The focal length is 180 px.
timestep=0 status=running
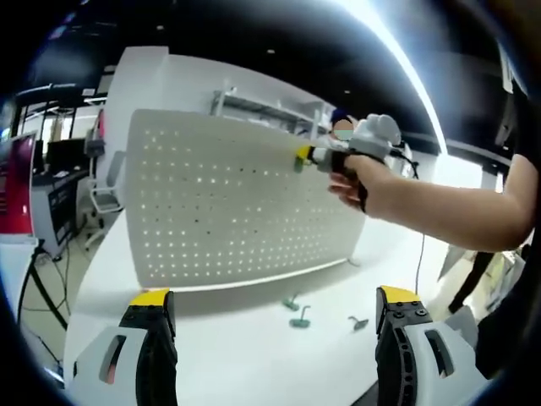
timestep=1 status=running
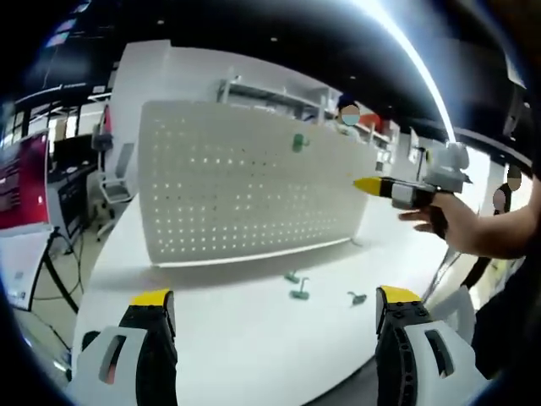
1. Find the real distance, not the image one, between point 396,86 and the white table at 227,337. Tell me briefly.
About 406.2 centimeters, straight-line.
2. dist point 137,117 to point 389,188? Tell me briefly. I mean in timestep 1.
I'd say 290.4 centimeters.
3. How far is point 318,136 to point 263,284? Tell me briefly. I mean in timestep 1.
Just about 38.8 centimeters.
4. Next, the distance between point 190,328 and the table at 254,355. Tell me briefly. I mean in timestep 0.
~12.9 centimeters
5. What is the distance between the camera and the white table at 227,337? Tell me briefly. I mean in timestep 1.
The white table at 227,337 sits about 24.4 centimeters away.
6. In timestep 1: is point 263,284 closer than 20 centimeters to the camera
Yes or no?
no
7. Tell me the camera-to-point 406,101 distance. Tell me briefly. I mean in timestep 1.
257.8 centimeters from the camera.
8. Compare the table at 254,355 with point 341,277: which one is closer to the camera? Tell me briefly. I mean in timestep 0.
the table at 254,355
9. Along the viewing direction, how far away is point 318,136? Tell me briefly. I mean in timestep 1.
Somewhere near 42.6 centimeters.
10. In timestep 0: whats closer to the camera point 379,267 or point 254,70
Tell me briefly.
Point 379,267 is closer to the camera.
